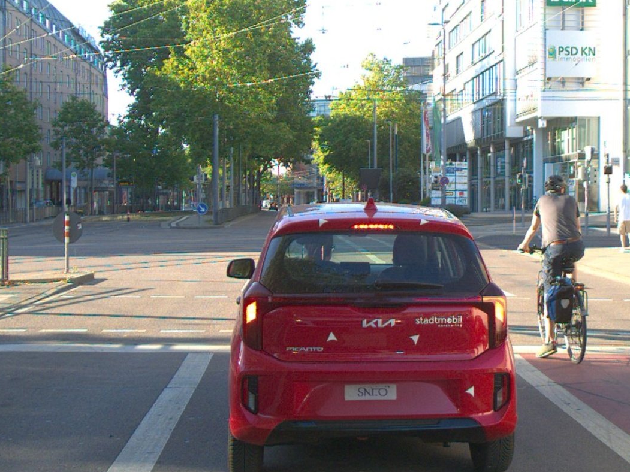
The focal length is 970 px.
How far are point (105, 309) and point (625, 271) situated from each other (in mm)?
11545

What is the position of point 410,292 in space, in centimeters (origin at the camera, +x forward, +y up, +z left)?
(511, -29, -51)

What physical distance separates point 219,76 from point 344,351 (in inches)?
2395

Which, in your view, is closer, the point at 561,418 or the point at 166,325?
the point at 561,418

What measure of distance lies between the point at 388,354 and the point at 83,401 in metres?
3.28

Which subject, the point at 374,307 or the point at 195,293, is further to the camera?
the point at 195,293

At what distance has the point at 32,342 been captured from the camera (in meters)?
10.5

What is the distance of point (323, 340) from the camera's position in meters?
5.11

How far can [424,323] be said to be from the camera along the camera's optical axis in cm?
508

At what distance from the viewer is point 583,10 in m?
65.3

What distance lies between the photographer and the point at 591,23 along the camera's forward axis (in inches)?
2579

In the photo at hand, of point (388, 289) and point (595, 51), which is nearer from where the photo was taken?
point (388, 289)

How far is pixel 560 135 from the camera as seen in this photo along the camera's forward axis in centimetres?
6984

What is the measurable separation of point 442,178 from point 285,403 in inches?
2184

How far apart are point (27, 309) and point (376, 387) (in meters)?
9.69

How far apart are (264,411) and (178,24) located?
3065 inches

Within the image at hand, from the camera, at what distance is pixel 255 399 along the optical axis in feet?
16.5

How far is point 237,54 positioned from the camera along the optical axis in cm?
6141

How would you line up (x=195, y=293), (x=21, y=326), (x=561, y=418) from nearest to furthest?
(x=561, y=418)
(x=21, y=326)
(x=195, y=293)

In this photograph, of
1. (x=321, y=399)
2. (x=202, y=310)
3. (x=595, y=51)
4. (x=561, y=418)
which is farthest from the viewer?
(x=595, y=51)

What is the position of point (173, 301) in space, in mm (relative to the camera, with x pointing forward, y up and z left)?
(14716, -930, 2107)

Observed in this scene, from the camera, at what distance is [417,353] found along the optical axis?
5.12 meters

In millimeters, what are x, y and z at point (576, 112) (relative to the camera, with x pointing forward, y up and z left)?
(65577, 8153, -18088)
